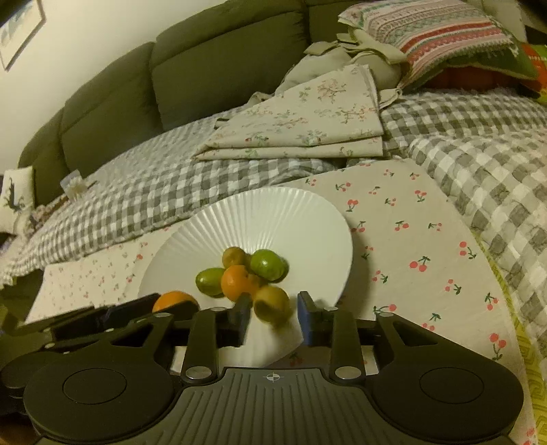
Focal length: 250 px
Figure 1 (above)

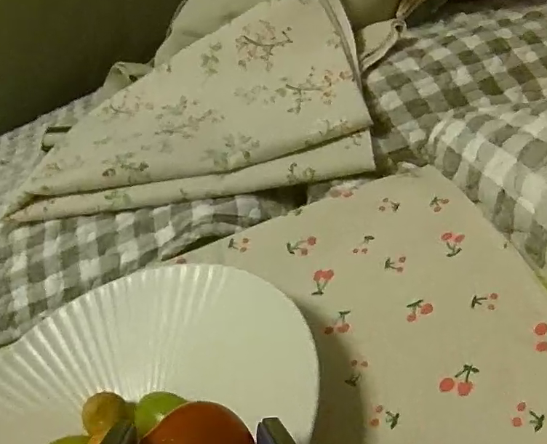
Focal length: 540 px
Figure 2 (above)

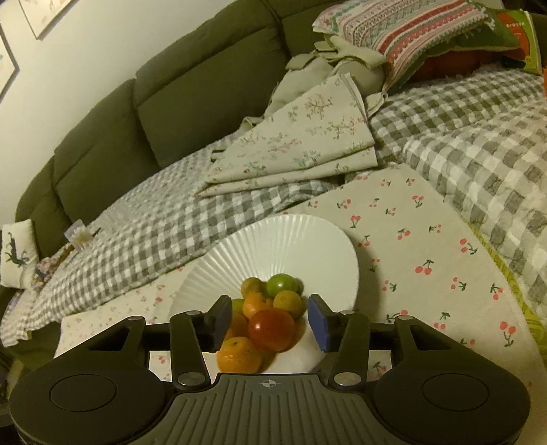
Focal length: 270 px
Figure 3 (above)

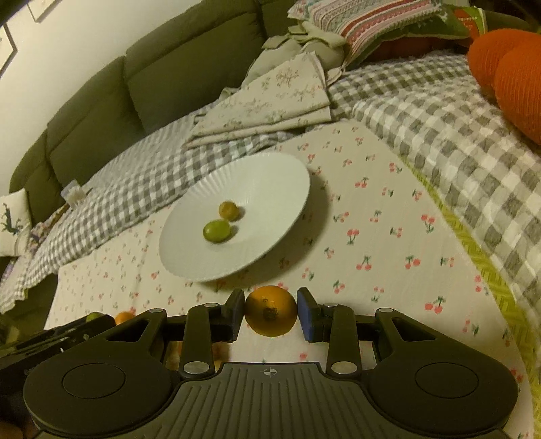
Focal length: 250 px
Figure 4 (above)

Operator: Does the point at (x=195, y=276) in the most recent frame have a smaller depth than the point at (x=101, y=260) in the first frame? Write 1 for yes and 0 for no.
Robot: 1
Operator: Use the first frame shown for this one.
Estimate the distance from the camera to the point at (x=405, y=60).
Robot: About 31.7 centimetres.
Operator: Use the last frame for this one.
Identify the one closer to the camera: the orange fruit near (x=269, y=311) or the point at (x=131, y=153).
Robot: The orange fruit near (x=269, y=311).
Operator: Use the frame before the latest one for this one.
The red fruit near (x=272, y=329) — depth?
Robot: About 19.4 centimetres.
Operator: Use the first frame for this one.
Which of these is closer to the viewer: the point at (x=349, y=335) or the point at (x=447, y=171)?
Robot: The point at (x=349, y=335).
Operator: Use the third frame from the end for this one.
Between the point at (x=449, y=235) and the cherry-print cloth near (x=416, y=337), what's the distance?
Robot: About 6.1 centimetres.
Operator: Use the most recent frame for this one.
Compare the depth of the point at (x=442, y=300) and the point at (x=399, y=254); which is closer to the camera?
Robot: The point at (x=442, y=300).
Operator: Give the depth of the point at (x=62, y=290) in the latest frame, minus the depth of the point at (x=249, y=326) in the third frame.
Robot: 26.4 centimetres.
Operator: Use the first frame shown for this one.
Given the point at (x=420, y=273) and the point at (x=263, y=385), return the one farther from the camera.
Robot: The point at (x=420, y=273).
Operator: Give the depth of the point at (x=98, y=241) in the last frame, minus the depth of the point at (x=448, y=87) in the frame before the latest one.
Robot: 14.1 centimetres.
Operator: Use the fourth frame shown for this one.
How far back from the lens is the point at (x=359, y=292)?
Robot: About 20.1 centimetres.
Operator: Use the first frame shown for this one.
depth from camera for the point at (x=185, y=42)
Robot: About 66.6 centimetres.
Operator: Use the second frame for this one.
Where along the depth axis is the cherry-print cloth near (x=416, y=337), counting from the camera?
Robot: About 23.7 centimetres.
